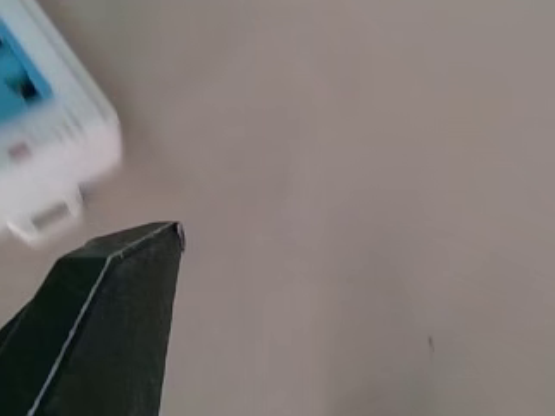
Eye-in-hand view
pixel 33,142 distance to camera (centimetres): 19.9
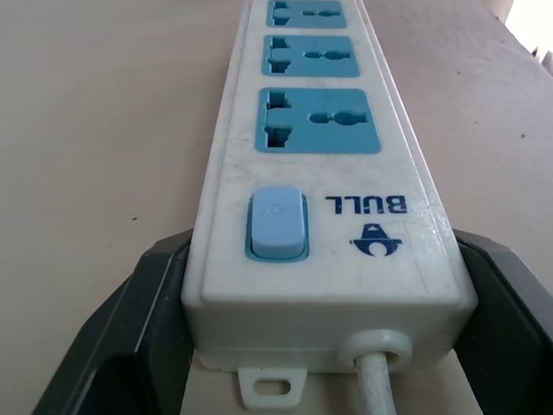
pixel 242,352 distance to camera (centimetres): 8.6
